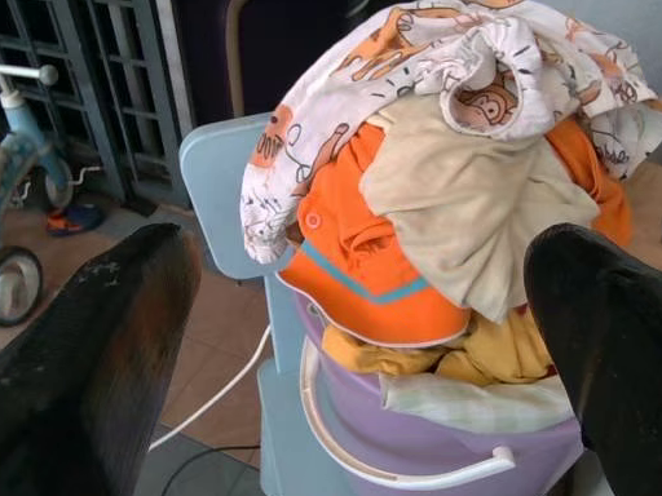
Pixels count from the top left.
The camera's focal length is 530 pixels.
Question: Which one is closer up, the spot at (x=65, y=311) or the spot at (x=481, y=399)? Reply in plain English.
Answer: the spot at (x=65, y=311)

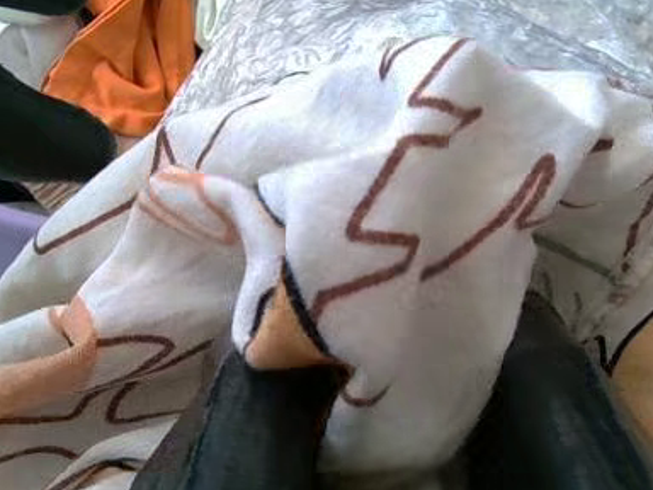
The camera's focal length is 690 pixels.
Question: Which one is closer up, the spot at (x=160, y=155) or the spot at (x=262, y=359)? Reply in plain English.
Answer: the spot at (x=262, y=359)

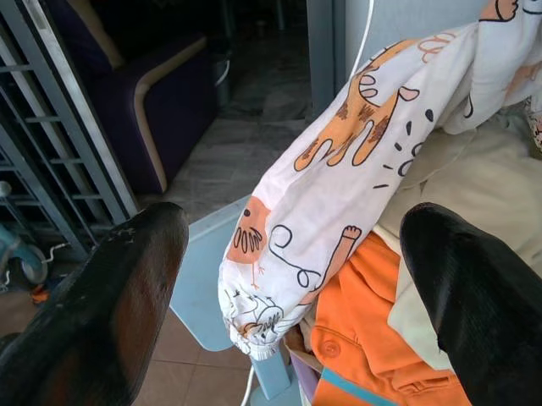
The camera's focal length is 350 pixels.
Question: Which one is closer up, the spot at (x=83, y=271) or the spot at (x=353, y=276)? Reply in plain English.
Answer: the spot at (x=83, y=271)

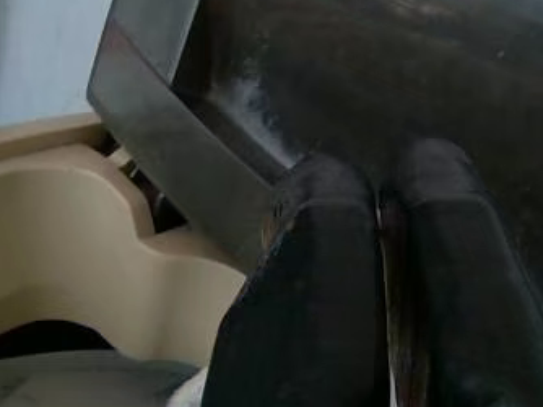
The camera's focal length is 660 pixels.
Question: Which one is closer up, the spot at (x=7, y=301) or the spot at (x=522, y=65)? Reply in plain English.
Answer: the spot at (x=522, y=65)

